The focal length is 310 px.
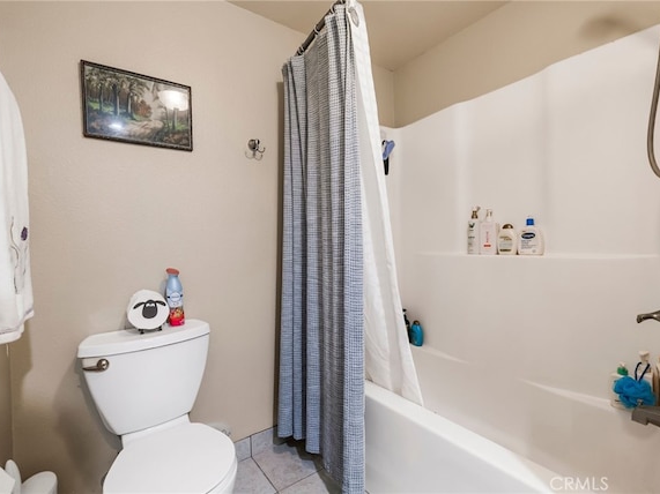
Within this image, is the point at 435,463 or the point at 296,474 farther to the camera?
the point at 296,474

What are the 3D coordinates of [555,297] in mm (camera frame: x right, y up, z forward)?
(1014, -226, 1352)

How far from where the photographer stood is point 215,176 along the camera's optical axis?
1.54m

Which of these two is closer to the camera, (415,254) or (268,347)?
(268,347)

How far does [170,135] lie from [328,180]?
77 cm

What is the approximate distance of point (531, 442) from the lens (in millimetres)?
1341

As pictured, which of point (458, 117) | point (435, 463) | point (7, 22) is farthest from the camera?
point (458, 117)

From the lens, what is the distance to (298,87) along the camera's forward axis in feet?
4.94

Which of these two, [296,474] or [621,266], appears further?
[296,474]

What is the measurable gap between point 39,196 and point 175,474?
1112mm

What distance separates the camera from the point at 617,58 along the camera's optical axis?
47.5 inches

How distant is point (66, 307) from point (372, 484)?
1.40 meters

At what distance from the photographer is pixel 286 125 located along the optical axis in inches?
62.5

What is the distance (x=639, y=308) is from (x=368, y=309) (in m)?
1.02

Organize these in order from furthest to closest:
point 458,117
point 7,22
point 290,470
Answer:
point 458,117
point 290,470
point 7,22

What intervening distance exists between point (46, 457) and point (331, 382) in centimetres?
112

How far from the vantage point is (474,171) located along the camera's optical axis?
1721mm

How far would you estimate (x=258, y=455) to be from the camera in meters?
1.61

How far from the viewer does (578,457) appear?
47.3 inches

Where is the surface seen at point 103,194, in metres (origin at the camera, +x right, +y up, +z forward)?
(-0.94, 0.22, 1.30)

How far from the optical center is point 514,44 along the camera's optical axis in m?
1.60

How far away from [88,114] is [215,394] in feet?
4.43

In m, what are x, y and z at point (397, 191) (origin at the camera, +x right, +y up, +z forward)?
(0.47, 0.39, 2.13)
